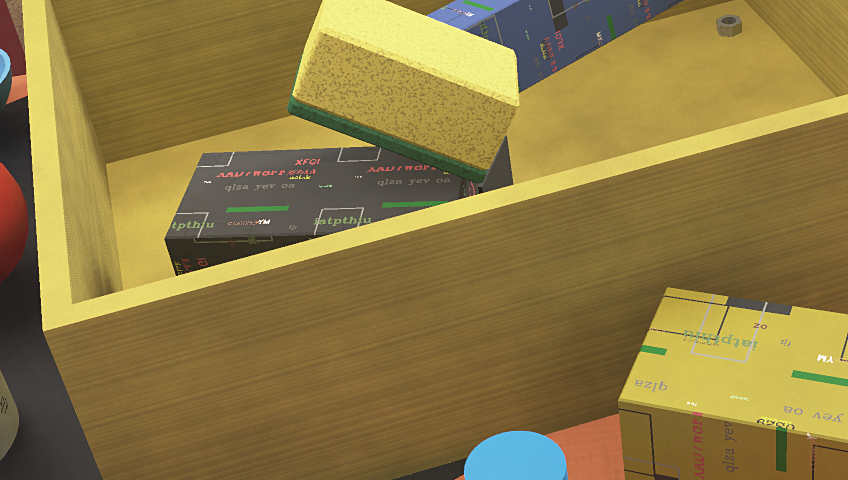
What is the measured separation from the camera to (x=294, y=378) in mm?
554

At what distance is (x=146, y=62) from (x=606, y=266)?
1.082ft

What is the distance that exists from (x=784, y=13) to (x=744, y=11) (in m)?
0.05

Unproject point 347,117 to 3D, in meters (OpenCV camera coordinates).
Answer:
(-0.031, -0.050, 0.597)

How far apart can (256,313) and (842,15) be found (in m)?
0.36

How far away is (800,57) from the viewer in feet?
2.61

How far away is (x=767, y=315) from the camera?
0.54 meters

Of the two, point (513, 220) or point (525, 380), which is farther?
point (525, 380)

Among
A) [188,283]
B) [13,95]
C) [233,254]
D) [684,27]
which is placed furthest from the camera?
[13,95]

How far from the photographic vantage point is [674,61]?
2.662 feet

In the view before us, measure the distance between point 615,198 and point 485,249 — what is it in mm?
52

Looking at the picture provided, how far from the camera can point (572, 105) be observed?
2.597 feet

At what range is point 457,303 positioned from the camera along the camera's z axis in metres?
0.55

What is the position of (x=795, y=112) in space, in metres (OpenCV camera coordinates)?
(0.140, -0.048, 0.552)

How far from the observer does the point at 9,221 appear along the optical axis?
0.71 metres

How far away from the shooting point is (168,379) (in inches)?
21.25

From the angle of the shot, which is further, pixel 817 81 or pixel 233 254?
pixel 817 81
